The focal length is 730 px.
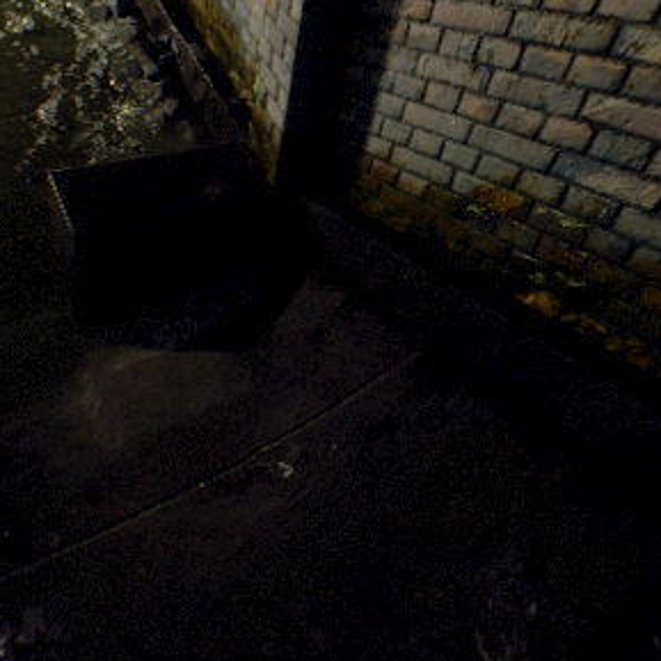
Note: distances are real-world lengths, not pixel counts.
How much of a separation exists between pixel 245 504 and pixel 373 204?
1129 mm

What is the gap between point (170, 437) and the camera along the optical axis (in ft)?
8.09

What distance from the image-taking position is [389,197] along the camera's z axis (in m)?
2.57

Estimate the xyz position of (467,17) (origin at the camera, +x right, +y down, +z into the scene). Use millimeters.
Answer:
(382, -871, 1893)

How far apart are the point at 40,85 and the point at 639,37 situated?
349 cm

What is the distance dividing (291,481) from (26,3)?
3641 millimetres

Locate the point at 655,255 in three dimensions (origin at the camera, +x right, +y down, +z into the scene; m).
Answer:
(0.75, -0.17, 1.58)

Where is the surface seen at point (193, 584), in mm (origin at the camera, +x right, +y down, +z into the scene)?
(-307, 597, 1991)

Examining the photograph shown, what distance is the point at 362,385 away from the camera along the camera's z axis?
7.58 feet

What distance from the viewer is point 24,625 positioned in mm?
1984

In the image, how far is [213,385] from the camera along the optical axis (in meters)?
2.62

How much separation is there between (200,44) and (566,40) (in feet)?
8.36

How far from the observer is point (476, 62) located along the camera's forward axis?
6.30ft

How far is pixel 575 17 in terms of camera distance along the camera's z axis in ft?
5.11

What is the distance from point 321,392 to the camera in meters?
2.38

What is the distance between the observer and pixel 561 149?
174cm

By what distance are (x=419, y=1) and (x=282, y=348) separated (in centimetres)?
124
